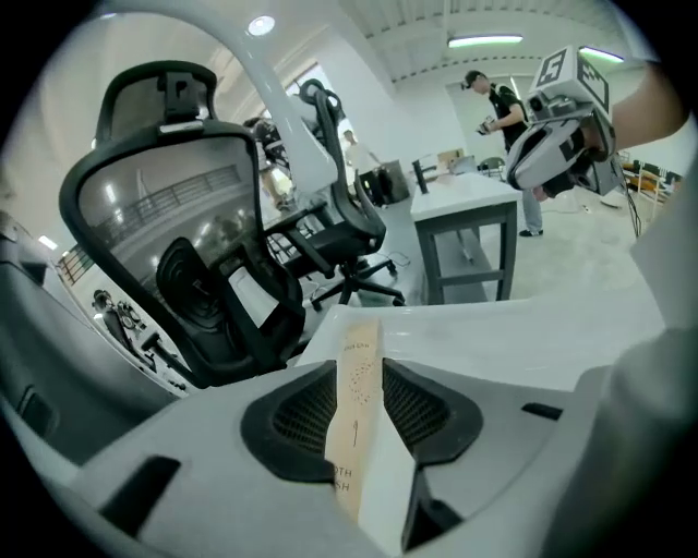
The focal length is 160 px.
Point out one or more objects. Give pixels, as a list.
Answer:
- black mesh-backed office chair (179, 207)
- box (356, 376)

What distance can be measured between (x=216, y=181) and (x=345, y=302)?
77.2 cm

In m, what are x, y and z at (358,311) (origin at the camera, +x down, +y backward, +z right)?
(0.043, -0.222, 0.007)

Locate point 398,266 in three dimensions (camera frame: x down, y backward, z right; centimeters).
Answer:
(-10.7, -129.4, 36.5)

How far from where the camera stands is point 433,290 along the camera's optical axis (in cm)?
75.4

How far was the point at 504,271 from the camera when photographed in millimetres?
546

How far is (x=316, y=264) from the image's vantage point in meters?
0.630

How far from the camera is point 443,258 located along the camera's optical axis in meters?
0.817

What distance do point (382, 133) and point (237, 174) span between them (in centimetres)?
379.4

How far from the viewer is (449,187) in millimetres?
679

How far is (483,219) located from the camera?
46.8cm

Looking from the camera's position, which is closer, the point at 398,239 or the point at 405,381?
the point at 405,381

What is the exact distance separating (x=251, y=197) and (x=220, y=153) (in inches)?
6.44

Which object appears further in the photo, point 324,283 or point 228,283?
point 324,283

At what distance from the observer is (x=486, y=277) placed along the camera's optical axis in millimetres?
599

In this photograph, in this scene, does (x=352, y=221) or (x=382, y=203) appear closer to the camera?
(x=352, y=221)

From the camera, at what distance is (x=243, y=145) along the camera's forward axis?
0.338m

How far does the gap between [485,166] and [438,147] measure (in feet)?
3.276
